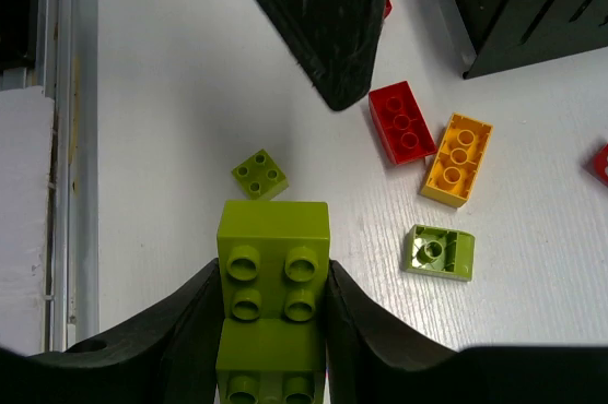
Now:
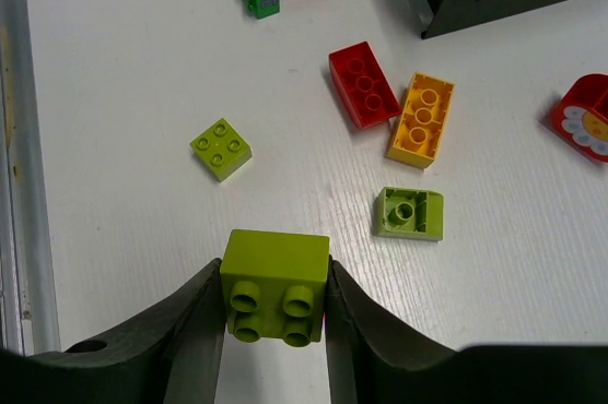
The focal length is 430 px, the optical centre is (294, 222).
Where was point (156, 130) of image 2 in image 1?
[202, 156]
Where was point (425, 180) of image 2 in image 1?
[458, 219]
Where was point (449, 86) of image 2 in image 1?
[487, 128]
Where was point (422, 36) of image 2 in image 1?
[464, 77]
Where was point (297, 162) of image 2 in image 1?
[332, 194]
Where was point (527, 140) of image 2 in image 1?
[567, 185]
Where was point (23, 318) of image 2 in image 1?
[69, 322]
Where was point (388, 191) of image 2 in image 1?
[418, 229]
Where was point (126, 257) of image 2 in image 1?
[164, 273]
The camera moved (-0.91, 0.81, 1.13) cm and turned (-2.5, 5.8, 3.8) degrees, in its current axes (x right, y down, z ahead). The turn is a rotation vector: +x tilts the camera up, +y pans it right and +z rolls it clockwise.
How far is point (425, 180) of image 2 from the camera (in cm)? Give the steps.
In image 1: (458, 219)
Lens distortion: small
Without the rotation = (458, 219) rotated by (2.5, -5.8, -3.8) degrees = (409, 191)
Shift in x = 409 - 425 = -16 px
Pixels from centre = 409 - 294 = 115 px
Depth = (focal length * move right - pixels from centre * move ahead) / shift = (430 * (-0.91) - 115 * 1.13) / (-16) = (-391.3 - 129.95) / (-16) = -521.25 / (-16) = 32.6 cm
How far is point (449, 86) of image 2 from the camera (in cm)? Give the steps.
In image 1: (487, 128)
Lens distortion: small
Without the rotation = (487, 128) rotated by (2.5, -5.8, -3.8) degrees = (432, 101)
Shift in x = 432 - 449 = -17 px
Pixels from centre = 432 - 294 = 138 px
Depth = (focal length * move right - pixels from centre * move ahead) / shift = (430 * (-0.91) - 138 * 1.13) / (-17) = (-391.3 - 155.94) / (-17) = -547.24 / (-17) = 32.2 cm
